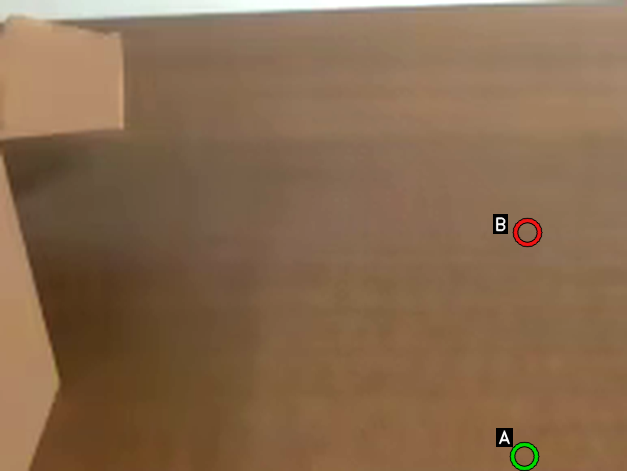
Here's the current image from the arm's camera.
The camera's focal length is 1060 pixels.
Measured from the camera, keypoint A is 33 centimeters away.
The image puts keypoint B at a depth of 43 centimeters.
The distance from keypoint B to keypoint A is 12 centimeters.
